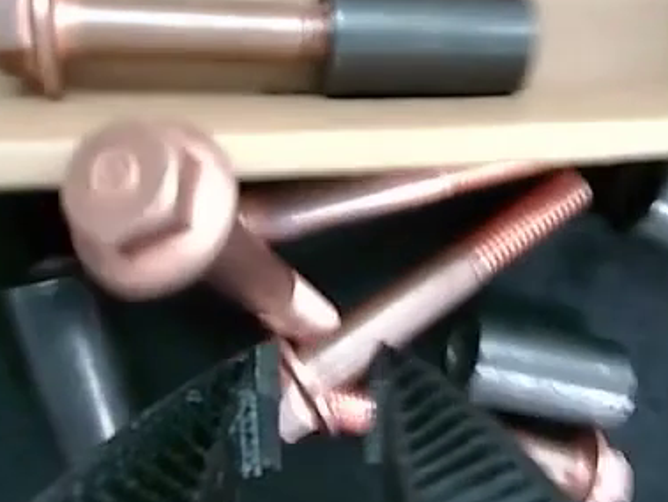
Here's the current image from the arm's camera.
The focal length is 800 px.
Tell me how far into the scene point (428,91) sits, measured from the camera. 5.5in
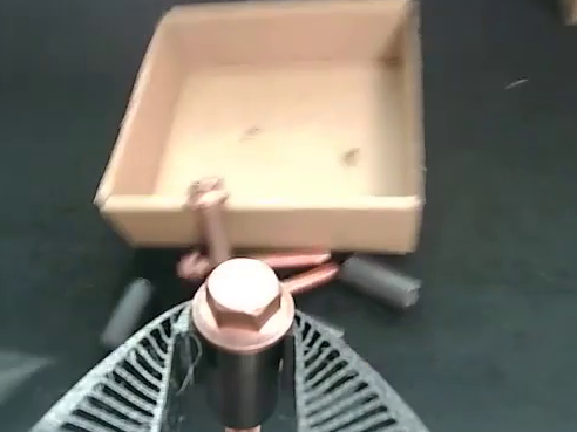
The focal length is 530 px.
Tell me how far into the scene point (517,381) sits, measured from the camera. 9.2in
